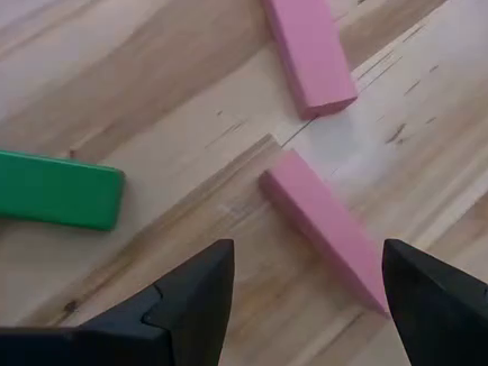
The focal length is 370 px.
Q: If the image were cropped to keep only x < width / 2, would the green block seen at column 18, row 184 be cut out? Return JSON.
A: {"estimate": "no"}
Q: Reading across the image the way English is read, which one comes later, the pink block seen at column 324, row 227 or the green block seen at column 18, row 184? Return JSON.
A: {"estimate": "the pink block"}
